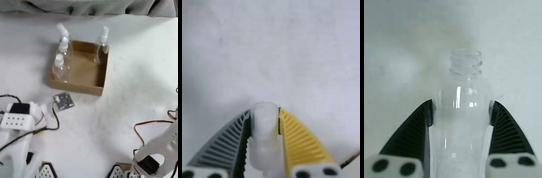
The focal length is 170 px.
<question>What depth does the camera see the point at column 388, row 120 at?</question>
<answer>About 7.5 inches from the camera.</answer>
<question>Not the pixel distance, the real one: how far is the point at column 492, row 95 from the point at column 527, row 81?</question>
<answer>Estimated: 1.5 inches.</answer>
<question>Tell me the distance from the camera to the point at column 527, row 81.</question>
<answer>6.4 inches.</answer>
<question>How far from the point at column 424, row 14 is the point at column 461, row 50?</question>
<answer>It's about 1.7 inches.</answer>
